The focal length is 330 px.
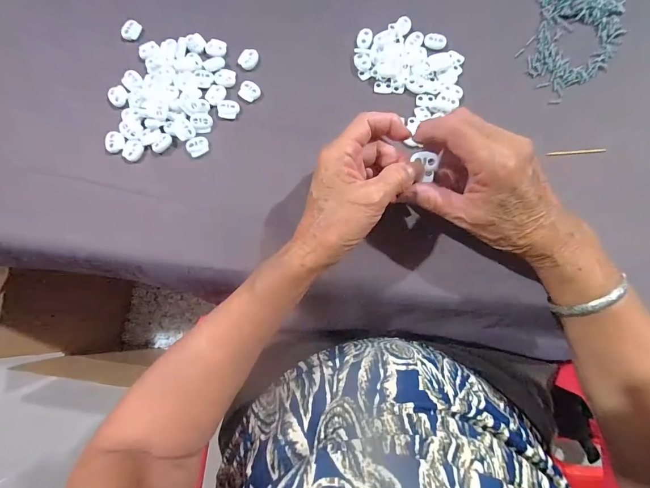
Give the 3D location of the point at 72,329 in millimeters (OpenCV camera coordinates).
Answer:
(-527, 178, 681)

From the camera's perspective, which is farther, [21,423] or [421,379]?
[21,423]

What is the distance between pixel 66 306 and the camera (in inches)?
26.47

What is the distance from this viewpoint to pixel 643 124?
42.3cm

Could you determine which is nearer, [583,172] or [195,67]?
[195,67]

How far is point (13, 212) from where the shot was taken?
2.630 ft

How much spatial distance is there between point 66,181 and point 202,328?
101.1 cm

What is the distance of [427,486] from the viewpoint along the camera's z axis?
20.5 centimetres

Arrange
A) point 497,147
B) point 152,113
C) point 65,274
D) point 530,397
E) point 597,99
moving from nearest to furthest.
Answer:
point 497,147 < point 152,113 < point 530,397 < point 597,99 < point 65,274

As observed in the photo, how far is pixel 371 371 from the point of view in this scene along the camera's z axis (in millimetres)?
304

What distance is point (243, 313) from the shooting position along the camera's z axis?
25.1cm

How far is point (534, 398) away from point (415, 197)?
282 millimetres

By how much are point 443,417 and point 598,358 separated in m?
0.128

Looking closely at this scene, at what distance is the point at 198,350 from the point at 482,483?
0.219 meters

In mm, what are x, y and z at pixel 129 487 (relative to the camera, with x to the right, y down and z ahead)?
(-129, 160, 215)

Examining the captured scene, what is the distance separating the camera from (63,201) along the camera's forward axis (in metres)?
0.950

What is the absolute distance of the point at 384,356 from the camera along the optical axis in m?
0.318

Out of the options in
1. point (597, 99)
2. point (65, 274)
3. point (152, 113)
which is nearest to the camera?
point (152, 113)

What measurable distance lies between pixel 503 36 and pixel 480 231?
507mm

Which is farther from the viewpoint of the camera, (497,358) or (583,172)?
(583,172)

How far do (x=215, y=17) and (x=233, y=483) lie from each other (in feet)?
2.337

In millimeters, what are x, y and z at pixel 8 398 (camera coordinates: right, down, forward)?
(-1160, 566, 1196)

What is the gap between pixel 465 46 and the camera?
0.616m
